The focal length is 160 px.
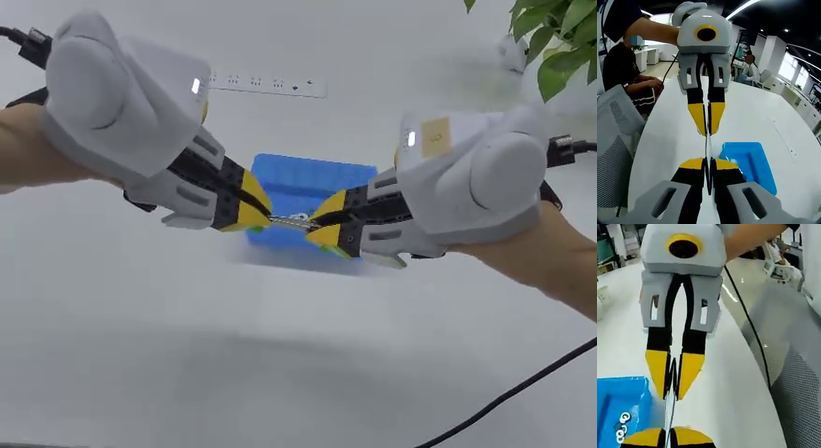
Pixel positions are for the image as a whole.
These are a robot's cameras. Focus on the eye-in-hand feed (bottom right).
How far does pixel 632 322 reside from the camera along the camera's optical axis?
0.49 m

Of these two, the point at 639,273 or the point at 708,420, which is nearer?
the point at 708,420

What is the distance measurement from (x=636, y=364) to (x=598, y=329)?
0.28 m

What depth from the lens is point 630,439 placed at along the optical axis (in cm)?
6.9

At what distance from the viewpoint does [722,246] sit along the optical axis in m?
0.12

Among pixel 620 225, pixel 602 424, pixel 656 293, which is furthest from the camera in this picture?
pixel 620 225

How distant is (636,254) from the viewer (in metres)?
5.43

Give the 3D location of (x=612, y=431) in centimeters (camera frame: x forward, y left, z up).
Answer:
(20.3, 16.3, -17.1)

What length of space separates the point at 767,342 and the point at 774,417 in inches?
7.89

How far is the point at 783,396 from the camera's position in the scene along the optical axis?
0.32 meters

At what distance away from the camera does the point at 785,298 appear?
329 millimetres

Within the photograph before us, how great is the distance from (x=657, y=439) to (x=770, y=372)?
365 mm

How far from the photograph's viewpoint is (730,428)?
23.1cm

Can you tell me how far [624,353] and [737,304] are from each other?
6.544 ft

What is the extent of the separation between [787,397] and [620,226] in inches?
279.56

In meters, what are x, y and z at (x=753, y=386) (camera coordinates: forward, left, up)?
(0.298, -0.094, -0.095)

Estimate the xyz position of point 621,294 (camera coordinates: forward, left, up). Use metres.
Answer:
(0.717, 0.441, 0.231)

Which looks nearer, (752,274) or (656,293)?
(656,293)

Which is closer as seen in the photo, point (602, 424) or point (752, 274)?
point (602, 424)

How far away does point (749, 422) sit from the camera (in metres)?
0.24

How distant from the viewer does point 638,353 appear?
371 millimetres

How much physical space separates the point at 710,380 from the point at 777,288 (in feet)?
0.85

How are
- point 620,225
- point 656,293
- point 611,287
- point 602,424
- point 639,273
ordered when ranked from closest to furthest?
point 656,293, point 602,424, point 611,287, point 639,273, point 620,225
